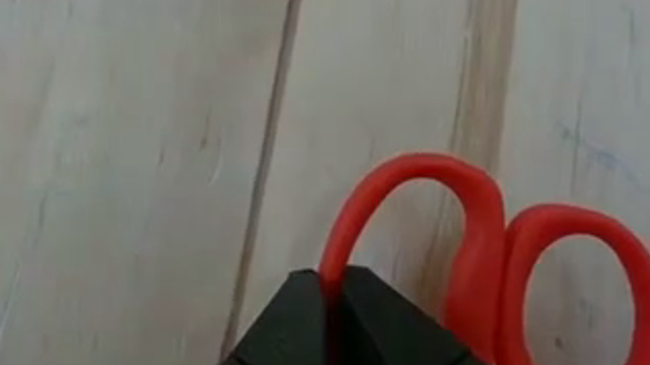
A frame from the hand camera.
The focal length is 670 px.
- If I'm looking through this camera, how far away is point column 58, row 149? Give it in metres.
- Roughly 0.123 m
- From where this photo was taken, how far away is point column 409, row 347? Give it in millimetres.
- Roughly 78 mm
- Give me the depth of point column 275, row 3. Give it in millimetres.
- Roughly 136 mm
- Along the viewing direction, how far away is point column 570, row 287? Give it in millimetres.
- Roughly 135 mm
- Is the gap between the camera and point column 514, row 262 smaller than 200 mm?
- Yes
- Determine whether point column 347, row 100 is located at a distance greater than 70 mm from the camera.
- Yes
